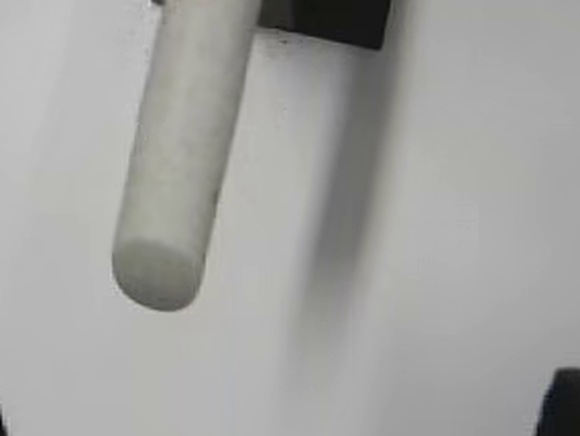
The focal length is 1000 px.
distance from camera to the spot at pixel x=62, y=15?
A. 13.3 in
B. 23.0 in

A

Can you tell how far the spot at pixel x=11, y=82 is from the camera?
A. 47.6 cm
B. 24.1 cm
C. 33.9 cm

C

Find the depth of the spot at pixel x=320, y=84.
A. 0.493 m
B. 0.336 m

B

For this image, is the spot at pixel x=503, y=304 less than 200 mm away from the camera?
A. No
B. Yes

A

